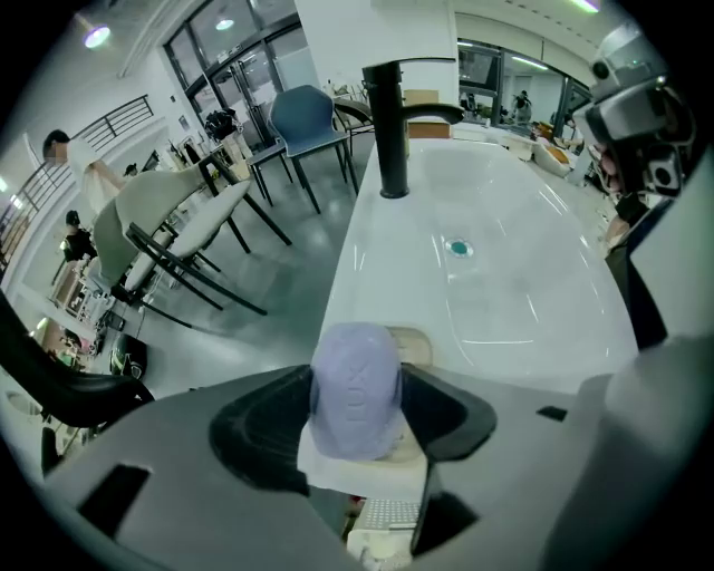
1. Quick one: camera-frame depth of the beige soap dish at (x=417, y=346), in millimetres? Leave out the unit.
118
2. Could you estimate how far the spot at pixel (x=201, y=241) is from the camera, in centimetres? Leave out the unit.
41.6
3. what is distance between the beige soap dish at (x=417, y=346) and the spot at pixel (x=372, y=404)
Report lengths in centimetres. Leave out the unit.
5.7
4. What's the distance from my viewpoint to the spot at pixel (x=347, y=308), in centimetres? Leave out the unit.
14.8
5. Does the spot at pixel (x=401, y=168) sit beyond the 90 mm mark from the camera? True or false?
True.
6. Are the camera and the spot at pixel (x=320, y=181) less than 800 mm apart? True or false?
False.
